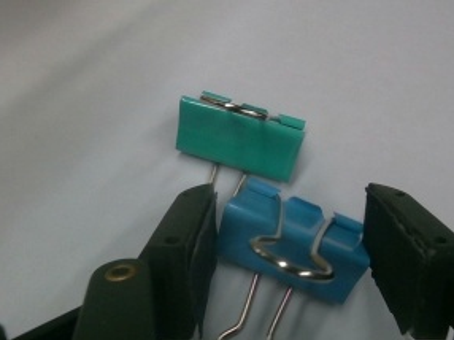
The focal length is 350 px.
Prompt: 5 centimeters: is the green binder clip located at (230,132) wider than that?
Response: No.

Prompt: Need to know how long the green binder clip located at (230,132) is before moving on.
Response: Around 4.1 centimeters.

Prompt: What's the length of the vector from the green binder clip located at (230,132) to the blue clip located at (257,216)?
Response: Around 3.9 centimeters.

